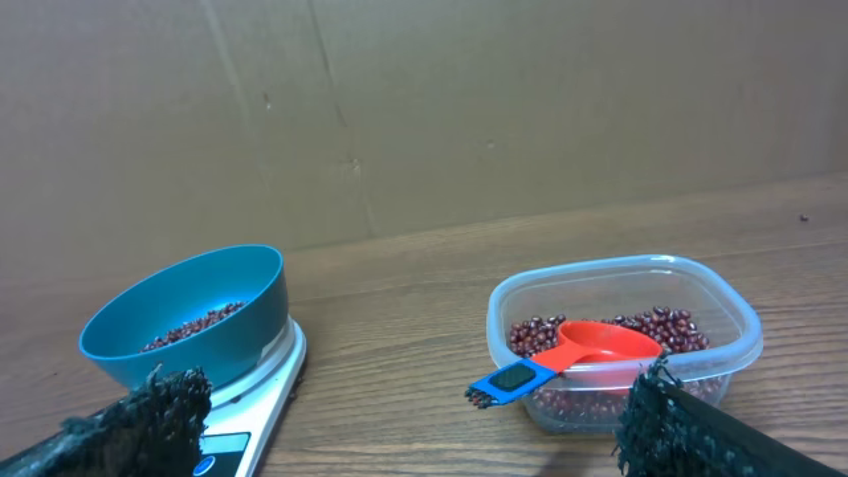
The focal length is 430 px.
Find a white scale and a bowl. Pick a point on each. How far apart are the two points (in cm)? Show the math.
White scale: pixel (248, 403), depth ~ 34.7 cm
Bowl: pixel (233, 273), depth ~ 44.5 cm
Gap across the image ~ 11.1 cm
Depth gap = 44.5 - 34.7 = 9.8 cm
Distance = sqrt(gap across the image**2 + depth gap**2) = sqrt(11.1**2 + 9.8**2) = 14.8 cm
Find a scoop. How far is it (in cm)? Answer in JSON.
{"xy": [592, 342], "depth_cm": 28.1}
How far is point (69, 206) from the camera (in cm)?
70.5
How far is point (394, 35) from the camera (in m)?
0.536
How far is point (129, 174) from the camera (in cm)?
66.7
